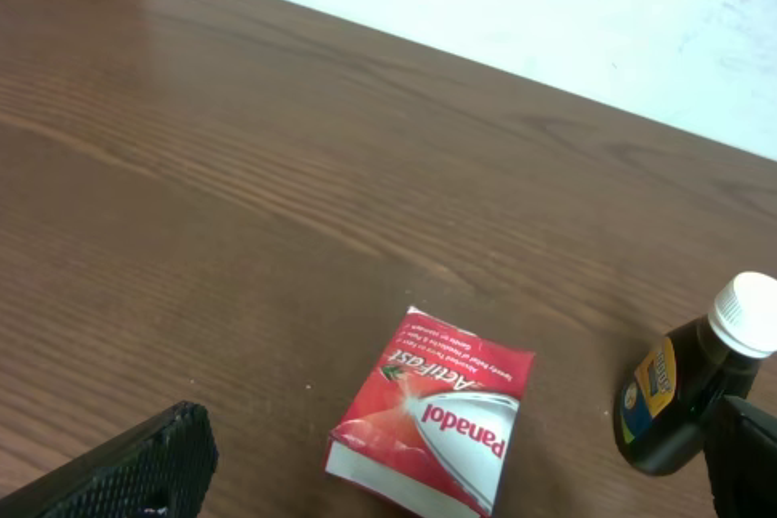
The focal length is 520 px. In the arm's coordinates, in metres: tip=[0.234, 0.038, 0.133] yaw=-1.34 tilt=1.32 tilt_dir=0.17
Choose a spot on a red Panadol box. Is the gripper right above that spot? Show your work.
Red Panadol box: at (431, 419)
Going straight down, the gripper lands: below the picture
Error right in the picture: about 0.020 m
Error up in the picture: about 0.069 m
Picture right, in the arm's axes = (cos(yaw), sin(yaw)) = (cos(-1.34), sin(-1.34)) = (0.229, -0.973)
Picture up, in the arm's axes = (-sin(yaw), cos(yaw)) = (0.973, 0.229)
Move = error right * picture right + error up * picture up = 0.020 * (0.229, -0.973) + 0.069 * (0.973, 0.229) = (0.072, -0.004) m
Goal = tip + move = (0.234, 0.038) + (0.072, -0.004) = (0.306, 0.034) m
Distance to move = sqrt(0.072^2 + (-0.004)^2) = 0.072 m
Lined up (within 0.02 m)? 0.072 >= 0.02, so no
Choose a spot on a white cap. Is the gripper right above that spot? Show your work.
White cap: at (760, 315)
Going straight down, the gripper lands: below the picture
Error right in the picture: about 0.135 m
Error up in the picture: about 0.085 m
Picture right, in the arm's axes = (cos(yaw), sin(yaw)) = (cos(-1.34), sin(-1.34)) = (0.229, -0.973)
Picture up, in the arm's axes = (-sin(yaw), cos(yaw)) = (0.973, 0.229)
Move = error right * picture right + error up * picture up = 0.135 * (0.229, -0.973) + 0.085 * (0.973, 0.229) = (0.114, -0.112) m
Goal = tip + move = (0.234, 0.038) + (0.114, -0.112) = (0.348, -0.074) m
Distance to move = sqrt(0.114^2 + (-0.112)^2) = 0.160 m
Lined up (within 0.02 m)? 0.160 >= 0.02, so no
